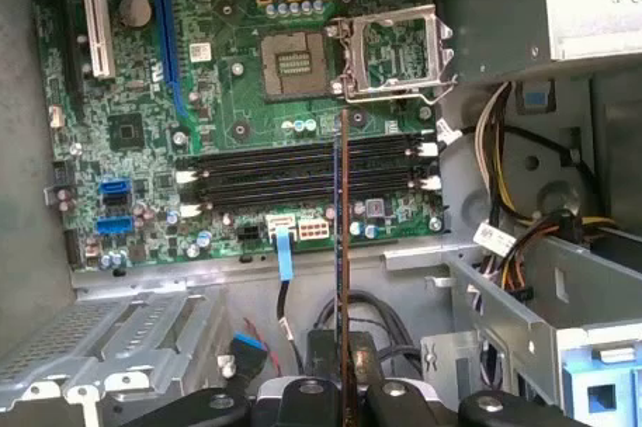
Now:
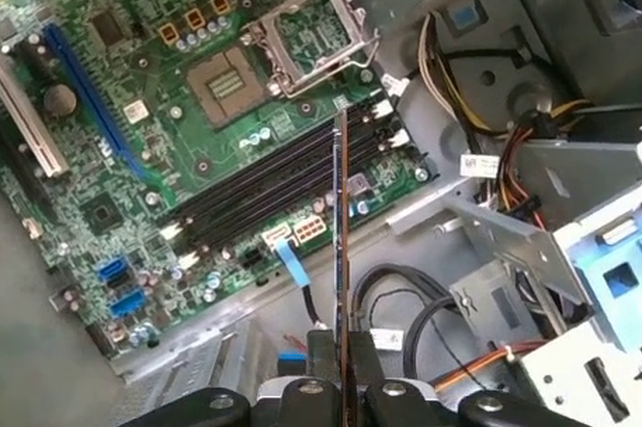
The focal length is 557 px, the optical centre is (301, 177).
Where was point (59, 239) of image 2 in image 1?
[76, 138]
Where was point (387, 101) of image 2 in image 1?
[434, 144]
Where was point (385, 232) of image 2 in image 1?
[378, 262]
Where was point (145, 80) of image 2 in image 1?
[221, 27]
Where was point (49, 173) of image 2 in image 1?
[96, 73]
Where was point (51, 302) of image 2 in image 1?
[44, 194]
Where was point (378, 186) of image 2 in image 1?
[392, 217]
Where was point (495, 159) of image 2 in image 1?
[510, 239]
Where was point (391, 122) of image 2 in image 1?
[430, 165]
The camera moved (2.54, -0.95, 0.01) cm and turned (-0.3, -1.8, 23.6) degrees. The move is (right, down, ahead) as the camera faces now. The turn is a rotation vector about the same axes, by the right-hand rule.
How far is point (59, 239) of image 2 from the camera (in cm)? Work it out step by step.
Same point in image 1: (76, 138)
Lens distortion: small
With the camera's turn undone = (76, 138) rotated by (0.3, 1.8, -23.6) degrees = (98, 224)
Shift in x = 98 − 59 = 39 px
Pixels from centre = 98 − 301 = -203 px
Depth = (focal length × move right − pixels from centre × move ahead) ÷ shift = (557 × 2.54 − (-203) × 0.01) ÷ 39 = (1414.78 − (-2.03)) ÷ 39 = 1416.81 ÷ 39 = 36.3 cm
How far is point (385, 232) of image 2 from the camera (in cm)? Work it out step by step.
Same point in image 1: (378, 262)
Lens distortion: small
With the camera's turn undone = (378, 262) rotated by (0.3, 1.8, -23.6) degrees = (423, 218)
Shift in x = 423 − 385 = 38 px
Pixels from centre = 423 − 301 = 122 px
Depth = (focal length × move right − pixels from centre × move ahead) ÷ shift = (557 × 2.54 − 122 × 0.01) ÷ 38 = (1414.78 − 1.22) ÷ 38 = 1413.56 ÷ 38 = 37.2 cm
